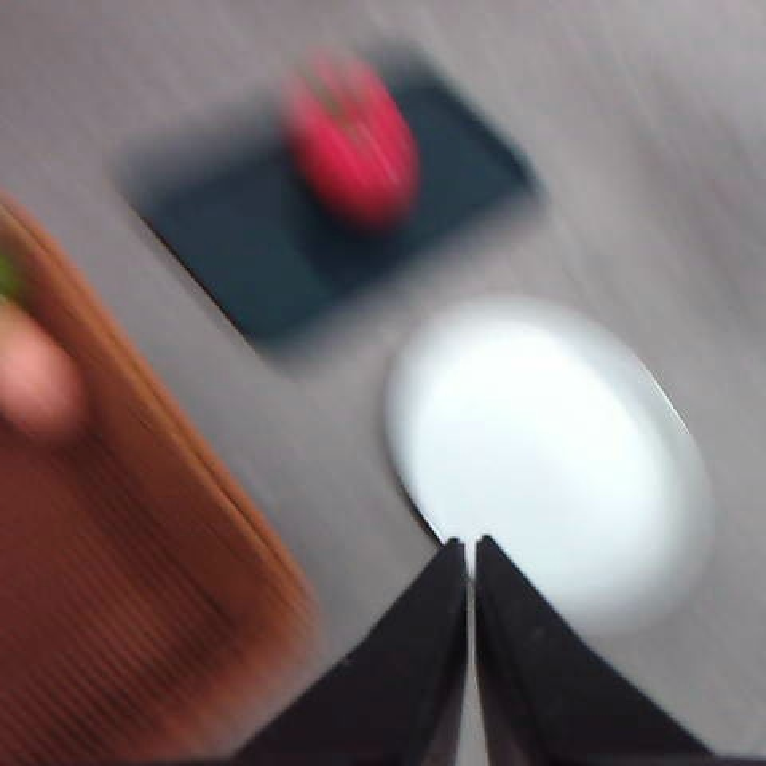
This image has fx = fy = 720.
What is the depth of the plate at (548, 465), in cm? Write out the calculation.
True span ≈ 23.2 cm
Opposite edges: (397, 353), (704, 555)
Apparent span = √((704 - 397)² + (555 - 353)²) = 367 px
Distance = focal length · true span / apparent span = 720 · 23.2 / 367 = 45.5 cm
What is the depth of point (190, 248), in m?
0.483
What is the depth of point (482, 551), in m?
0.119
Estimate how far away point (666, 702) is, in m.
0.398
